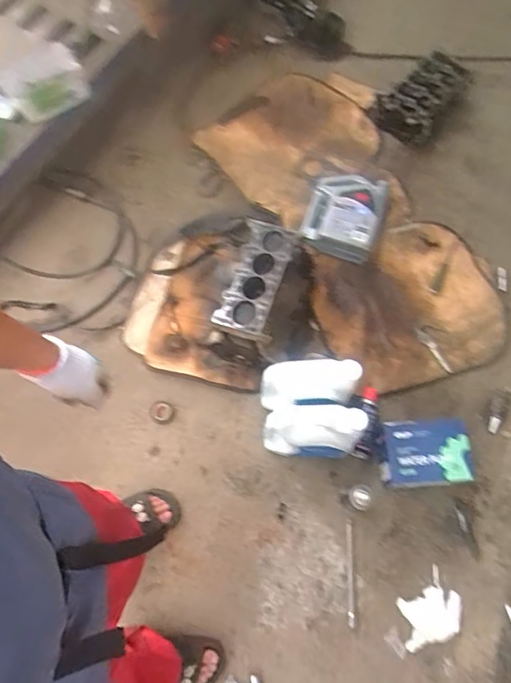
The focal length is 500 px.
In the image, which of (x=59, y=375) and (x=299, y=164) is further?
(x=299, y=164)

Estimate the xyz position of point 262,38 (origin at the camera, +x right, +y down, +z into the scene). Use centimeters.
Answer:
(2.8, -120.8, 196.2)

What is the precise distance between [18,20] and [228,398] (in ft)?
4.797

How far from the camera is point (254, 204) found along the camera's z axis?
1705 mm

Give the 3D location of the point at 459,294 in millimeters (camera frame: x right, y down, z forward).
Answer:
(624, -144, 1508)

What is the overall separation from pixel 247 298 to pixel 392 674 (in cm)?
97.7

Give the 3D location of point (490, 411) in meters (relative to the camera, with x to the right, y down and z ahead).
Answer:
(0.673, 0.200, 1.415)

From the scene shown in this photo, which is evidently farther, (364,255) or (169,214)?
(169,214)

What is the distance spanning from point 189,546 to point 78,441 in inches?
16.00

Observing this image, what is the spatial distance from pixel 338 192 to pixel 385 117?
373 mm

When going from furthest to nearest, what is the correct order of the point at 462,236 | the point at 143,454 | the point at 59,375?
the point at 462,236 → the point at 143,454 → the point at 59,375

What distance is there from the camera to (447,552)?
1301mm

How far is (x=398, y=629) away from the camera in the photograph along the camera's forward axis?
48.70 inches

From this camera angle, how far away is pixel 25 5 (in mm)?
1703

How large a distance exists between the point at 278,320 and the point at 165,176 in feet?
2.283

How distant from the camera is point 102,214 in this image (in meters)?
1.698

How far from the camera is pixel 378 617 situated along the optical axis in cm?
125.5

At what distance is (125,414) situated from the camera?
142.3 cm

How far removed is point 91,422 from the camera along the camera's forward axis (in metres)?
1.407

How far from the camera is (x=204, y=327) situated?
150.1cm

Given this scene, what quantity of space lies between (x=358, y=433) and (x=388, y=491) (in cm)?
30.8

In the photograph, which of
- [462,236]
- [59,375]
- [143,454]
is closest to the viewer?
[59,375]
